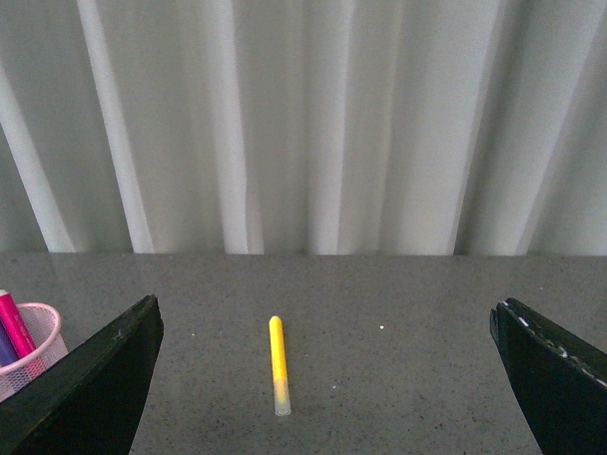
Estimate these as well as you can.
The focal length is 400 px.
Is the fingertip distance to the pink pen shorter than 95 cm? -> yes
